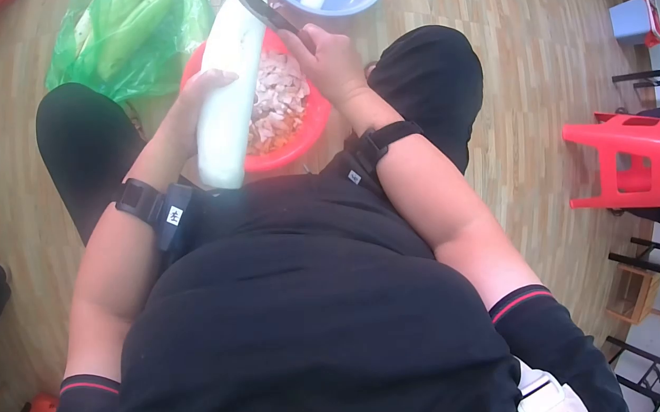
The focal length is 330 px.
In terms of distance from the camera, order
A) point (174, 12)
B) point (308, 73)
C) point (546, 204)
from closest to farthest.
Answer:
point (308, 73)
point (174, 12)
point (546, 204)

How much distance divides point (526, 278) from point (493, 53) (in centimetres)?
89.9

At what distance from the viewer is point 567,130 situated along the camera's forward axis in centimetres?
99.8

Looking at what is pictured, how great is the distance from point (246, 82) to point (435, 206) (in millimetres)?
240

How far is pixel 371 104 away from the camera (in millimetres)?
357

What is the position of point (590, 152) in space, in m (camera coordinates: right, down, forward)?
(1.130, -0.188, 1.056)

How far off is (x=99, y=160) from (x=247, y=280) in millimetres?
305

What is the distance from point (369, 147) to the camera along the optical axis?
35.1 centimetres

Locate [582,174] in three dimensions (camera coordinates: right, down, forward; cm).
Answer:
(107.2, -9.1, 106.9)

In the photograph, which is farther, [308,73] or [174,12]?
[174,12]

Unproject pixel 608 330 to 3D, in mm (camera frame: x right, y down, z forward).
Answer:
(1837, 939, 1449)

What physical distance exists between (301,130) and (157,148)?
450 millimetres

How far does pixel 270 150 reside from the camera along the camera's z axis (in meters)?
0.707

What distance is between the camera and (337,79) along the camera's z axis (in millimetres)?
351

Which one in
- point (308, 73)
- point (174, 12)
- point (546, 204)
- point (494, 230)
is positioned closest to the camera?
point (494, 230)

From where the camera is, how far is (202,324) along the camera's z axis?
17.3 centimetres

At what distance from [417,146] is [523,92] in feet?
2.815

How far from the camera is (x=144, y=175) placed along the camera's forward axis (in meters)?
0.297

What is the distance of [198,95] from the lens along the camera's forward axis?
11.71 inches

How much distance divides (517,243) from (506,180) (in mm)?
252

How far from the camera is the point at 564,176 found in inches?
40.36

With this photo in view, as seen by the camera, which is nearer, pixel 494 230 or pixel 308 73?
pixel 494 230
